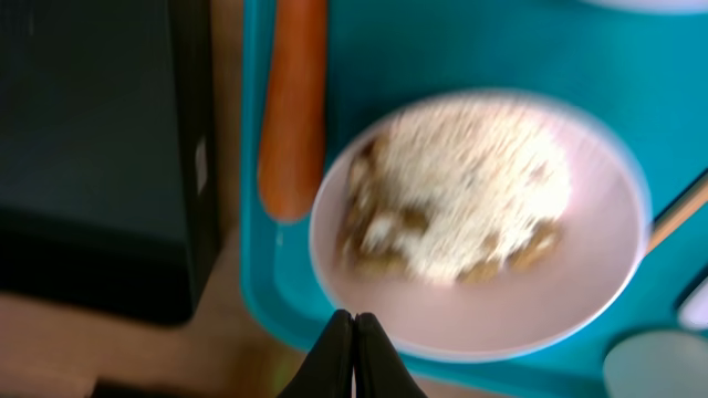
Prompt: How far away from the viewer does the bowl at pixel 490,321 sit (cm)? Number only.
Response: 17.0

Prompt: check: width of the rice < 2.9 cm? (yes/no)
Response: No.

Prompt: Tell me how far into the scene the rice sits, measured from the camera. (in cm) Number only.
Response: 14.5

